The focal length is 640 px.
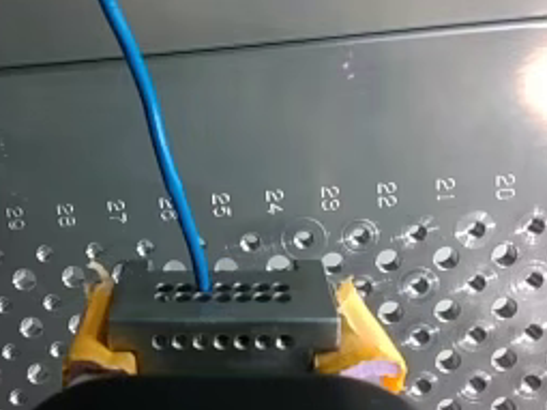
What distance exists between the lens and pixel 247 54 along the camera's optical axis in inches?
8.95

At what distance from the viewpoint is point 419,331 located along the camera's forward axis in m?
0.248

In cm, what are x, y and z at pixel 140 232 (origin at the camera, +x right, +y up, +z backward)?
(-5.0, -1.1, -24.1)

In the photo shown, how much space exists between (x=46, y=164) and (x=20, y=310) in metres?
0.060

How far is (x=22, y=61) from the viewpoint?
228 millimetres

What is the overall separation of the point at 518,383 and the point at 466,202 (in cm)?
7.3

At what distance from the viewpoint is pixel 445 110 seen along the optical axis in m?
0.231

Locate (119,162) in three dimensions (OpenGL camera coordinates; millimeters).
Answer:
(-57, 16, -236)

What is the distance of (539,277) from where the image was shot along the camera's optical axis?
0.798 feet

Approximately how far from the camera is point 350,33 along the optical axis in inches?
8.92

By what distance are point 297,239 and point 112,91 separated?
0.087 meters

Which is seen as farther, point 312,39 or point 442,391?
point 442,391

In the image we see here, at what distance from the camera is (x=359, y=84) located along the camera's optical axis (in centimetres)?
22.9

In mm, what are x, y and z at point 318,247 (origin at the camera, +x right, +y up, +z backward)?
(17, -16, -242)

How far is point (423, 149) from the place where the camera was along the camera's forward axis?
234mm

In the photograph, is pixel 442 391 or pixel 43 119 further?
pixel 442 391

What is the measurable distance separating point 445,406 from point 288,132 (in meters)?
0.122

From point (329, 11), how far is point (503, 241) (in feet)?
0.335

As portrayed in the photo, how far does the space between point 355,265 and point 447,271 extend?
3.3 cm

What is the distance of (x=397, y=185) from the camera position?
23.7 cm

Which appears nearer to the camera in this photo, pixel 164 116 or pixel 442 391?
pixel 164 116
